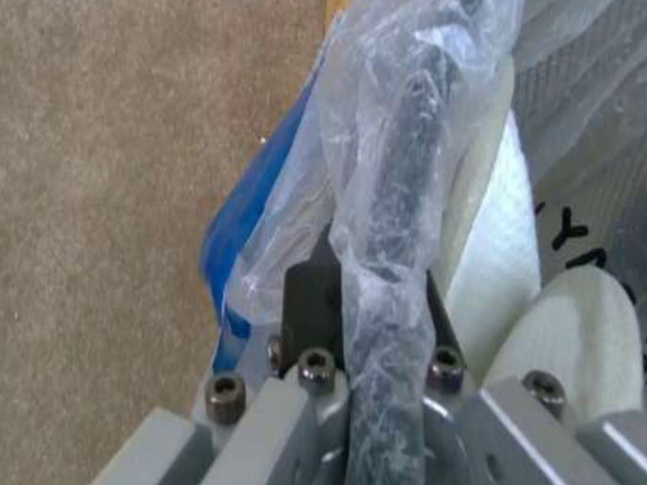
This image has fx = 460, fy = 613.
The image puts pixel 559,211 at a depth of 23 cm.
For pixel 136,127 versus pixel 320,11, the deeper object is pixel 320,11.
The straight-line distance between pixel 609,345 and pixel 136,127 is 41 cm.
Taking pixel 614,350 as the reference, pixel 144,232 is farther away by 27 cm.
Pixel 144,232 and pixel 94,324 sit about 7 cm from each other.
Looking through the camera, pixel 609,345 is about 12 cm away.
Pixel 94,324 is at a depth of 36 cm.
